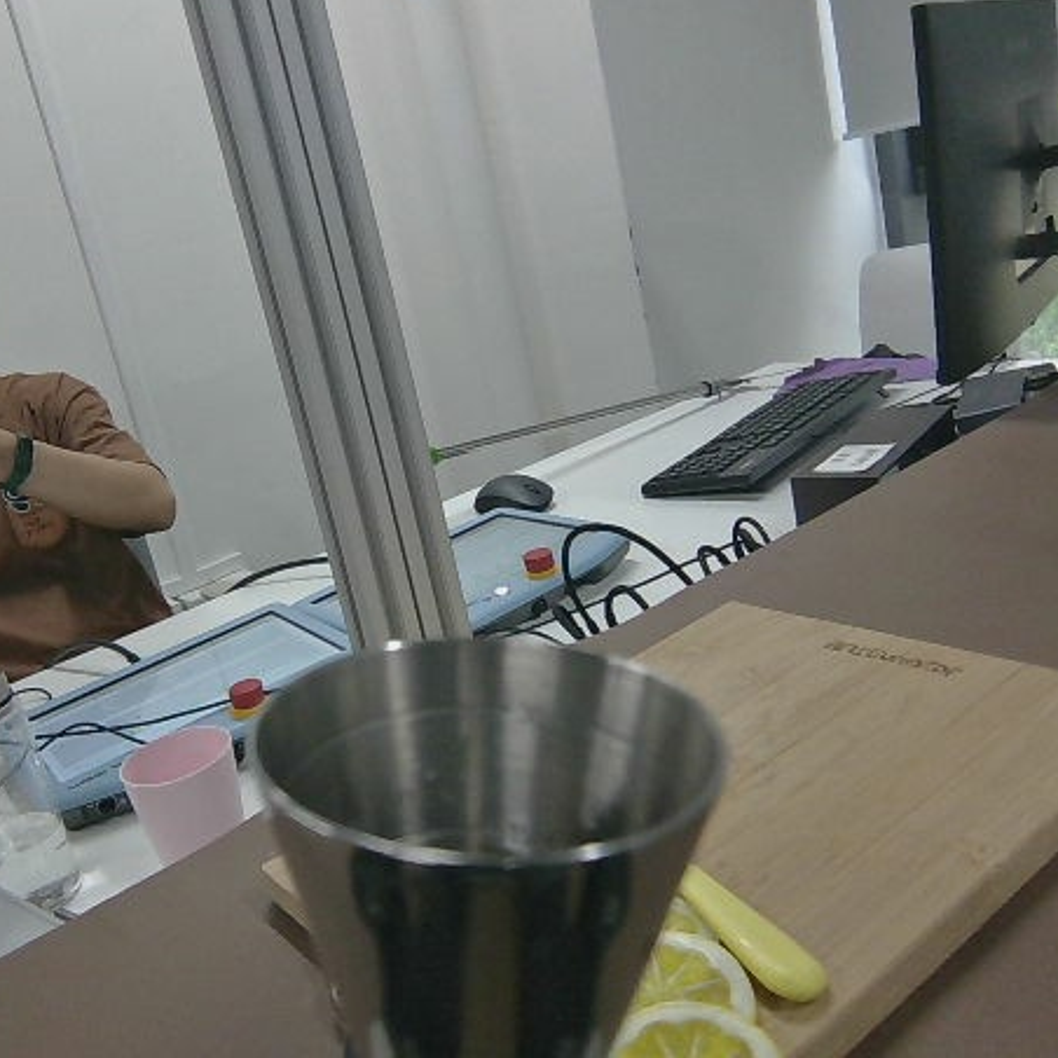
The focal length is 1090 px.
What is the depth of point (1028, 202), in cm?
108.1
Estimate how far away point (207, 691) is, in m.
0.954
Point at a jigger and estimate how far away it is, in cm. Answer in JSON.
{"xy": [490, 806], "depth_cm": 13.9}
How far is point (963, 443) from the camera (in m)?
0.882
